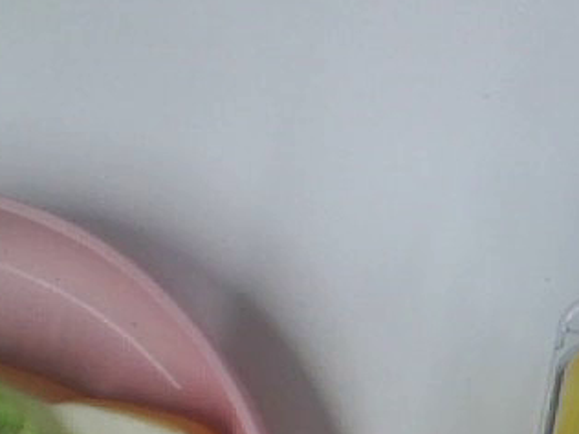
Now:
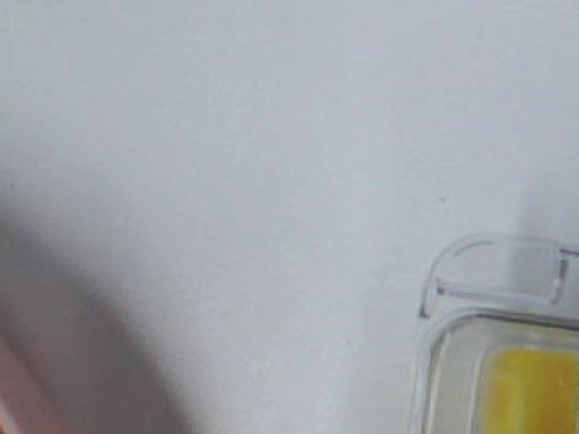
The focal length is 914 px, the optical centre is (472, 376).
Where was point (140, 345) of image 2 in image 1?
[311, 373]
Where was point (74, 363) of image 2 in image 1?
[258, 384]
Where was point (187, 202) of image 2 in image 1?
[359, 269]
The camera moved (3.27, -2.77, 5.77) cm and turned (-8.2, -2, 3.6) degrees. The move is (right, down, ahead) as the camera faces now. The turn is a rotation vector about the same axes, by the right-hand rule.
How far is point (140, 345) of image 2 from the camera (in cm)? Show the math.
Same point in image 1: (311, 373)
Lens distortion: small
With the camera's turn undone = (311, 373) rotated by (8.2, 2, -3.6) degrees = (338, 251)
Shift in x = 338 - 140 = 198 px
Pixels from centre = 338 - 472 = -134 px
Depth = (focal length × move right - pixels from centre × move ahead) / shift = (914 × 3.27 - (-134) × 5.77) / 198 = (2988.78 - (-773.18)) / 198 = 3761.96 / 198 = 19.0 cm
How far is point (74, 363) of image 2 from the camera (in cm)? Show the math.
Same point in image 1: (258, 384)
Lens distortion: small
With the camera's turn undone = (258, 384) rotated by (8.2, 2, -3.6) degrees = (287, 265)
Shift in x = 287 - 74 = 213 px
Pixels from centre = 287 - 472 = -185 px
Depth = (focal length × move right - pixels from centre × move ahead) / shift = (914 × 3.27 - (-185) × 5.77) / 213 = (2988.78 - (-1067.45)) / 213 = 4056.23 / 213 = 19.0 cm
